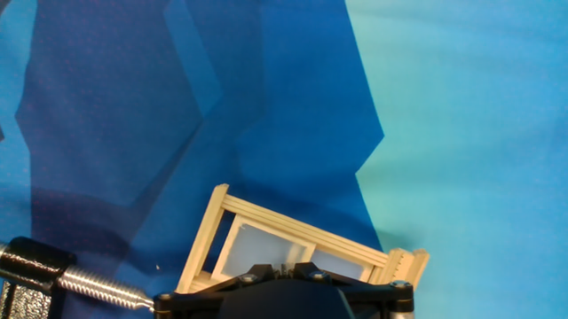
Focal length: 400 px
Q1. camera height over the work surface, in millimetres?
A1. The camera is at 272 millimeters.

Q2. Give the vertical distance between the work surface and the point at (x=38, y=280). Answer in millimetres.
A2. Its height is 30 millimeters.

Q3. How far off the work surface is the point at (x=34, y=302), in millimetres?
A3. It's 26 millimeters up.

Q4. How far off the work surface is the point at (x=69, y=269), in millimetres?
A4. Its height is 22 millimeters.

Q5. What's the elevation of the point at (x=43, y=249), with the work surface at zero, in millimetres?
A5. Its height is 20 millimeters.

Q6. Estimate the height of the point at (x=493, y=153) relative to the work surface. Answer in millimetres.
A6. Its height is 0 millimeters.

